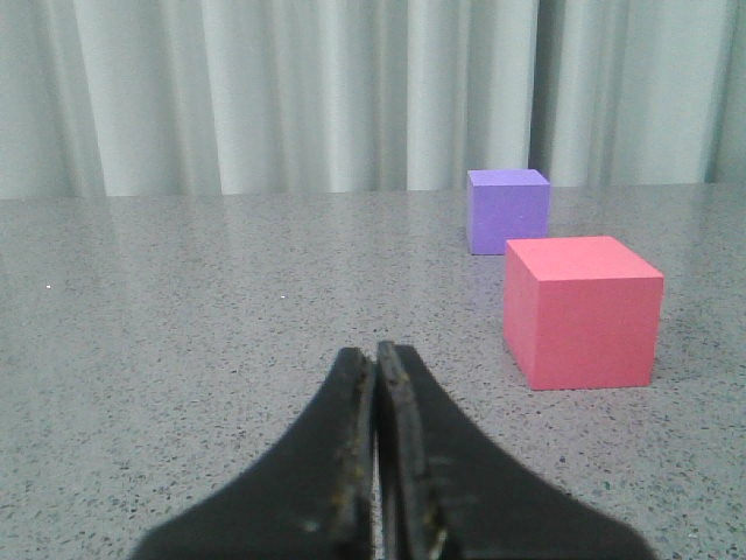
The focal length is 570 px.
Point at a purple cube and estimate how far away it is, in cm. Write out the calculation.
Position in the image: (508, 198)
Opposite edges: (469, 211), (548, 211)
Size in the image = 548 - 469 = 79 px
Actual size ~ 6.3 cm
Distance = focal length * actual size / size in the image = 570 * 6.3 / 79 = 45.5 cm
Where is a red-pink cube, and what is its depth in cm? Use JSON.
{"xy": [584, 298], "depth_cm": 27.2}
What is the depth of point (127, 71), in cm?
66.9
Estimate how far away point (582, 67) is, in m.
0.657
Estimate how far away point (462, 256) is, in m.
0.476
